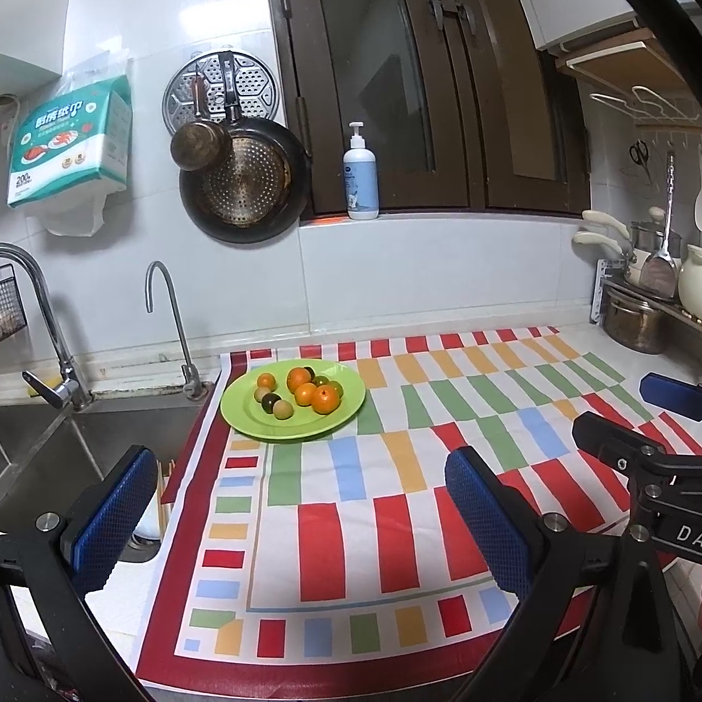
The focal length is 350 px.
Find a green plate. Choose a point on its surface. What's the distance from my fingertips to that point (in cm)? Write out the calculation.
Where the fingertips would meet: pixel (300, 440), depth ≈ 13.1 cm
Green plate: pixel (345, 382), depth ≈ 54.5 cm
Forward = object depth - fingertip depth = 54.5 - 13.1 = 41.4 cm
Right of the fingertips ≈ 7.0 cm
Down from the fingertips ≈ 1.8 cm
Total distance = sqrt(forward^2 + right^2 + down^2) = sqrt(41.4^2 + 7.0^2 + 1.8^2) = 42.0 cm
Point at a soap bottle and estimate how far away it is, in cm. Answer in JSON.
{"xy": [361, 174], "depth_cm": 56.0}
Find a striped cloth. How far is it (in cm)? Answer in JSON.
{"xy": [419, 475], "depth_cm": 36.1}
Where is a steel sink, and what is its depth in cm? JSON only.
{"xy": [21, 452], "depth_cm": 48.1}
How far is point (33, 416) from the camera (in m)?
0.60
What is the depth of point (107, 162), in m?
0.44
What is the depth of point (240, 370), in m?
0.66
